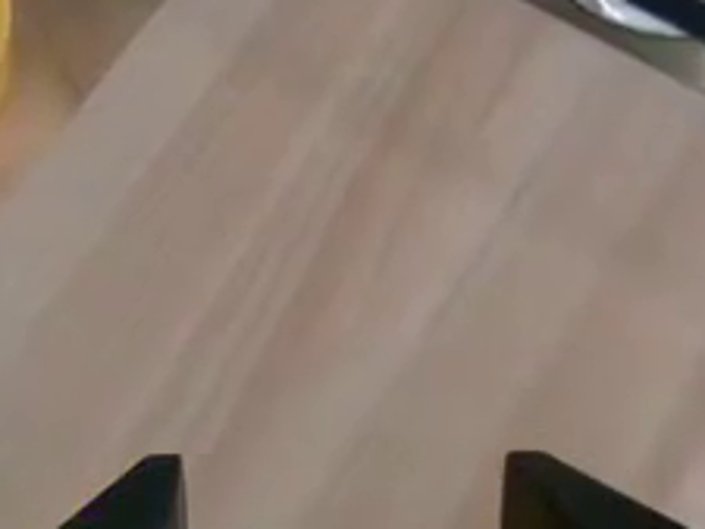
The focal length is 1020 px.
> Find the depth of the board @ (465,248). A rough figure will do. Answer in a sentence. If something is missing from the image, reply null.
The estimated depth of the board @ (465,248) from the camera is 287 millimetres.
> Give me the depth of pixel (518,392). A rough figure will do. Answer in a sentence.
From where the picture was taken, pixel (518,392) is about 271 millimetres away.
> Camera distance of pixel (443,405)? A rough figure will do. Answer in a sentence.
The estimated depth of pixel (443,405) from the camera is 269 millimetres.
